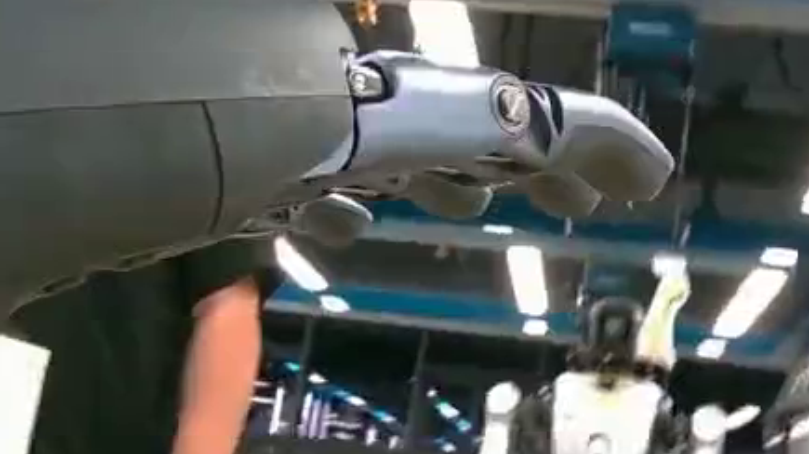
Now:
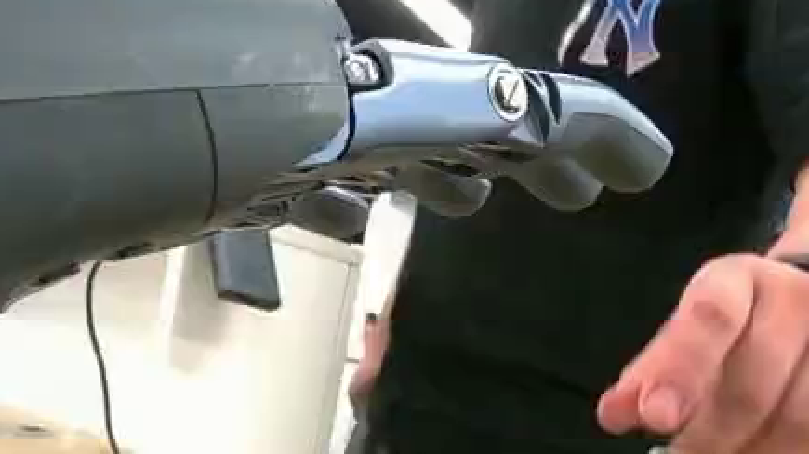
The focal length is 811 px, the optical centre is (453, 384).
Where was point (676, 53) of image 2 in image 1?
hidden
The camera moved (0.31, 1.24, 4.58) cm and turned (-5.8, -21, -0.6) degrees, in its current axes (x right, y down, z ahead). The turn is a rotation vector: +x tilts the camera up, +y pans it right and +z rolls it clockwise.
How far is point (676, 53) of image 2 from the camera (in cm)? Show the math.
Match in image 1: hidden, so can't triangulate
Estimated depth ≈ 59.1 cm
